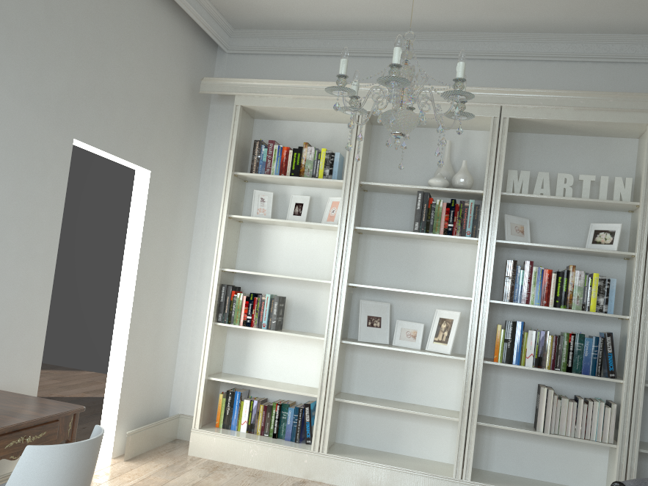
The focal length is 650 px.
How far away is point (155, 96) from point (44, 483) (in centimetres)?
302

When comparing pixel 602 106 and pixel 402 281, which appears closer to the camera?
pixel 602 106

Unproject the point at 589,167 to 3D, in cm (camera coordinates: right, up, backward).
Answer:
(187, 53, -466)

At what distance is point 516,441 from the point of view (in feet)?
15.1

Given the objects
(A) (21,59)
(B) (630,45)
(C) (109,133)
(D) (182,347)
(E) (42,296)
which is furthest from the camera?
(D) (182,347)

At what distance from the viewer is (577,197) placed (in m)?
4.34

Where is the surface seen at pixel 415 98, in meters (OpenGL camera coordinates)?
(0.36, 0.57, -2.60)

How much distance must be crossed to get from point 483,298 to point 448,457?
1.23 m

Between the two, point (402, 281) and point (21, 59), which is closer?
point (21, 59)

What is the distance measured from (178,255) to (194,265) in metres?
0.22

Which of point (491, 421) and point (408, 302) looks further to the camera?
point (408, 302)

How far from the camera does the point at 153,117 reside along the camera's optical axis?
4.50 metres

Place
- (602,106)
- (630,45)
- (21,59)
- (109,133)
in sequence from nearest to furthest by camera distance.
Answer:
(21,59), (109,133), (602,106), (630,45)

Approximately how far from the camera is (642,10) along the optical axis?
13.9 ft

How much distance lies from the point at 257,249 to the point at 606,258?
256 cm

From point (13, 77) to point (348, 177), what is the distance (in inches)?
90.4

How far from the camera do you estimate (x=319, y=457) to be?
4.51m

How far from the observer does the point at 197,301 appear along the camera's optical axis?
17.2 ft

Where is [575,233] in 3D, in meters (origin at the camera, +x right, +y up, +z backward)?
(1.77, 0.06, -4.63)

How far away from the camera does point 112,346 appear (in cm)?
447

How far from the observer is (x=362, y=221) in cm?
499

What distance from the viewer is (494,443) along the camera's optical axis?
15.2 ft

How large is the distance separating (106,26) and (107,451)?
2.78 meters
